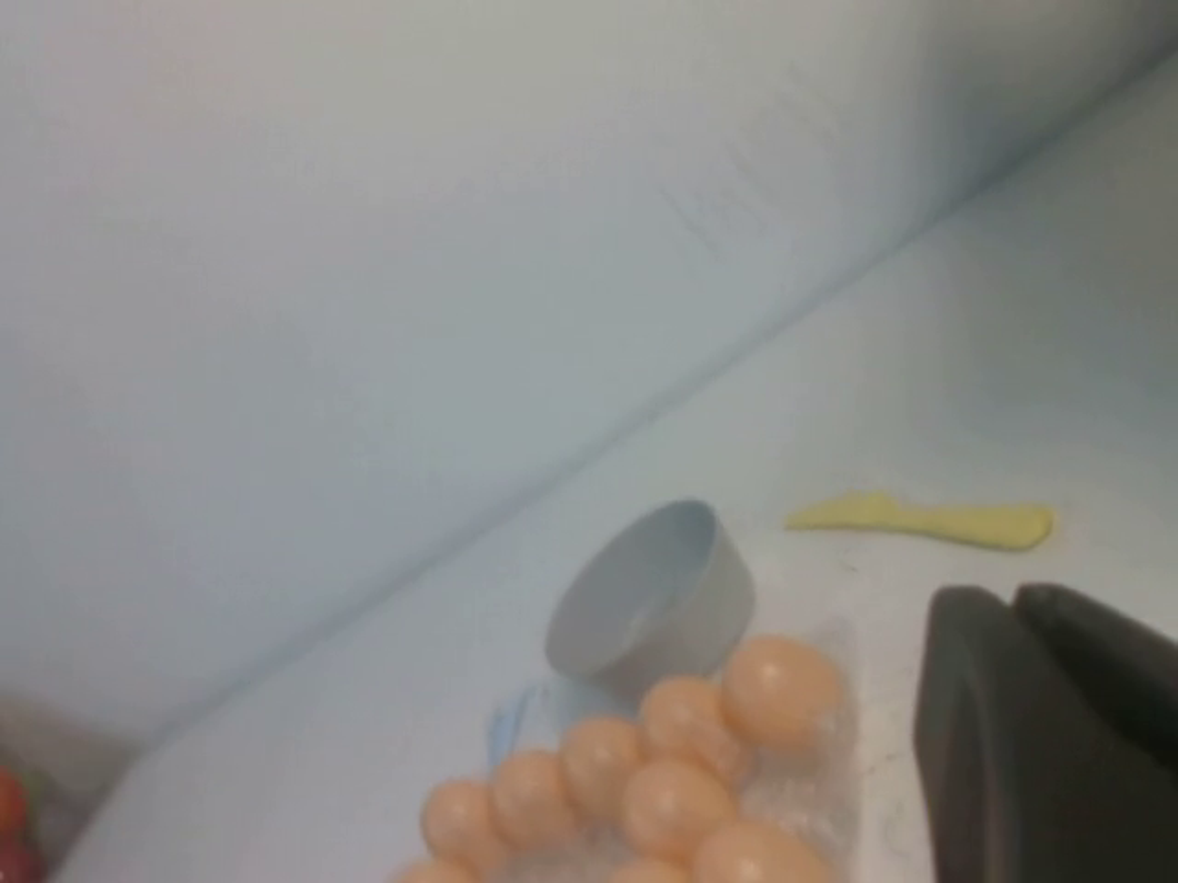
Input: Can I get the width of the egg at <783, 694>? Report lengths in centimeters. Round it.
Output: 5 centimeters
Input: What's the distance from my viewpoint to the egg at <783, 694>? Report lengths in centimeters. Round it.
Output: 44 centimeters
